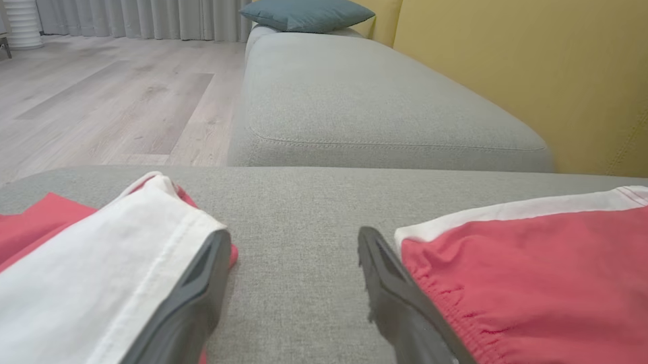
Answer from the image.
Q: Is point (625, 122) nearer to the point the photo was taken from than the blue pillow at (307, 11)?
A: yes
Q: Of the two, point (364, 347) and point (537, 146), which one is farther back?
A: Farther: point (537, 146)
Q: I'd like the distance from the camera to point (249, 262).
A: Depth: 20.4 cm.
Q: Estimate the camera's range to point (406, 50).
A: I'd estimate 135.7 cm.
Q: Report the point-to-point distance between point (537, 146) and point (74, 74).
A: It comes to 237.1 cm.
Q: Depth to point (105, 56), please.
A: About 235.9 cm from the camera.
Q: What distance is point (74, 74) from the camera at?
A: Estimated at 190.1 cm.
